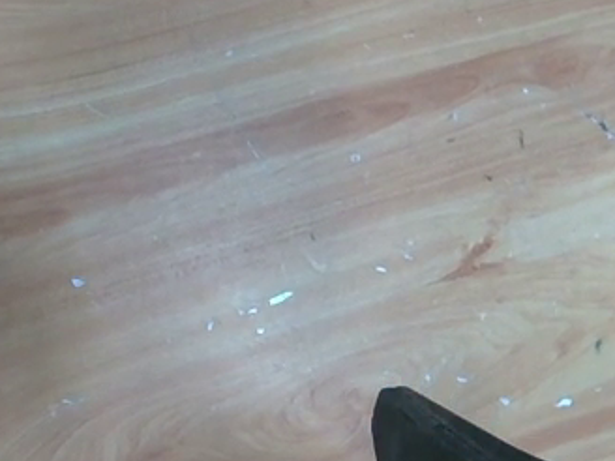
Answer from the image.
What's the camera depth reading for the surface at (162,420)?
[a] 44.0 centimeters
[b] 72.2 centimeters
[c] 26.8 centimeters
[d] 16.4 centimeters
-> [c] 26.8 centimeters
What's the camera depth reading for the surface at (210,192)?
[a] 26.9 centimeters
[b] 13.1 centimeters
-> [a] 26.9 centimeters
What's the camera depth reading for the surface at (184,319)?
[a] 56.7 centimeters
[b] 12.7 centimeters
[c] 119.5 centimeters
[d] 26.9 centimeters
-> [d] 26.9 centimeters
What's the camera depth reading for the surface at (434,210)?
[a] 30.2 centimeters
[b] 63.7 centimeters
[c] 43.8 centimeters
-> [a] 30.2 centimeters
